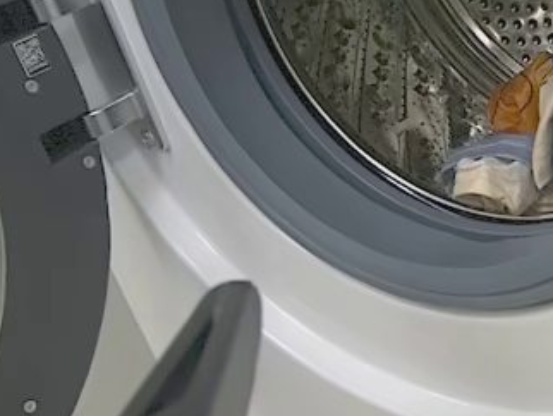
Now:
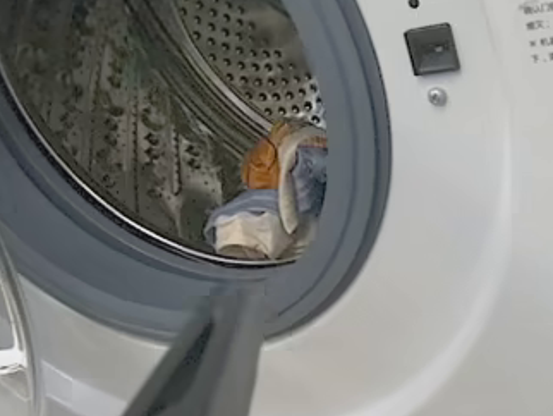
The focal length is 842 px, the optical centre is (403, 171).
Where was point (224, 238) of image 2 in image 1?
[464, 184]
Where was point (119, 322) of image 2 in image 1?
[339, 260]
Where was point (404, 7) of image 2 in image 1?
out of view
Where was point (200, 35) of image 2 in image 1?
out of view
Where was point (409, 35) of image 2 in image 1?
out of view
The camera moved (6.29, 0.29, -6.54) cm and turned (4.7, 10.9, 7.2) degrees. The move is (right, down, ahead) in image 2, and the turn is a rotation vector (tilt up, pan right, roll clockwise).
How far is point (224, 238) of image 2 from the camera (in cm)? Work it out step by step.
In image 1: (464, 184)
Lens distortion: small
Without the rotation = (464, 184) rotated by (-4.7, -10.9, -7.2) degrees = (309, 256)
Disparity in x = 309 - 224 = 85 px
Pixels from centre = 309 - 403 = -94 px
Depth = (focal length * move right - pixels from centre * move ahead) / disparity = (842 * 6.29 - (-94) * (-6.54)) / 85 = (5296.18 - 614.76) / 85 = 4681.42 / 85 = 55.1 cm
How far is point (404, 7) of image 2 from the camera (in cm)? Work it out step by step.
In image 1: out of view, so can't triangulate
Estimated depth ~ 35.9 cm
